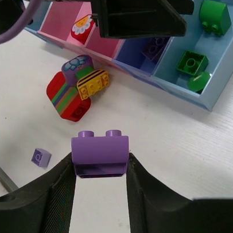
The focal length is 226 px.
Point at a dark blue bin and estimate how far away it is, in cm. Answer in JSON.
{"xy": [131, 51], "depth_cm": 36.2}
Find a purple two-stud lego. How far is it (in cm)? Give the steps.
Pixel: (100, 153)
Endpoints: (72, 154), (128, 153)
Size in the image = sqrt((128 - 72)^2 + (154 - 153)^2) = 56 px
Real size ≈ 3.1 cm
Depth = focal length * real size / size in the image = 226 * 3.1 / 56 = 12.5 cm
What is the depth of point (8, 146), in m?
0.59
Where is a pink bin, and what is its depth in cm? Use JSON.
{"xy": [62, 23], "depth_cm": 49.9}
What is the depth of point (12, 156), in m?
0.58
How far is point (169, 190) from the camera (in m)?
0.09
